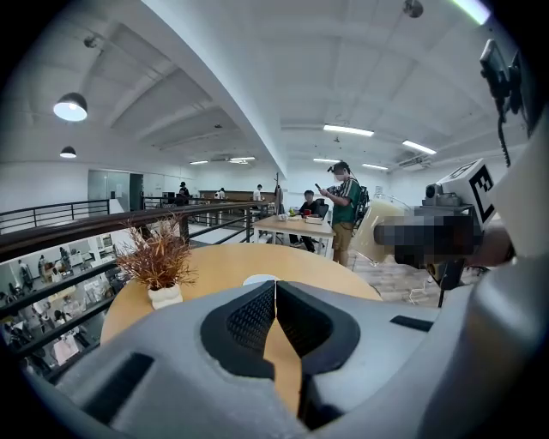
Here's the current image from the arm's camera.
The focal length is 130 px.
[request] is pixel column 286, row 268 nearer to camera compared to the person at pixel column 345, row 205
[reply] yes
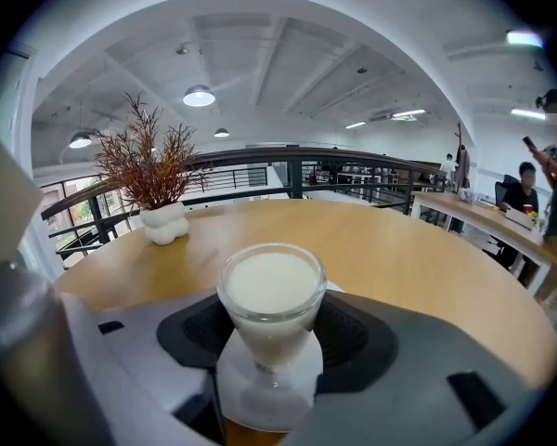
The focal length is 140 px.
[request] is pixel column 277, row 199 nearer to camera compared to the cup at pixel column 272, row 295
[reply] no
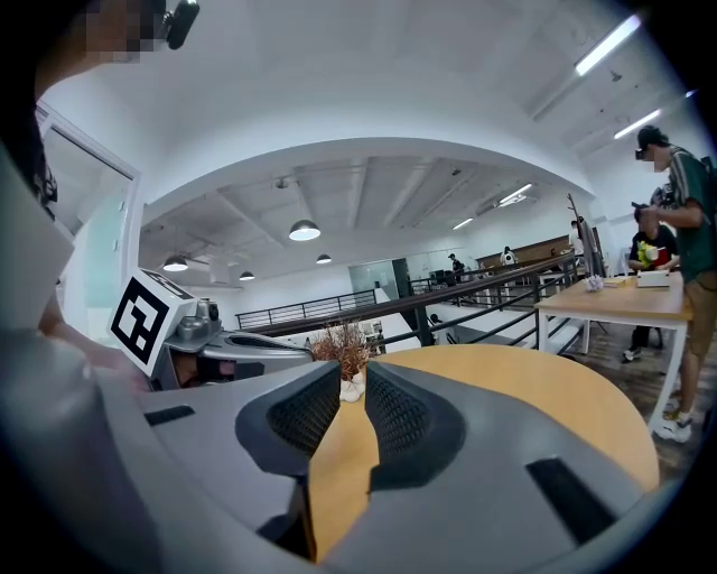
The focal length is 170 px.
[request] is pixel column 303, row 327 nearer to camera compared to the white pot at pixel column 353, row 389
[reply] no
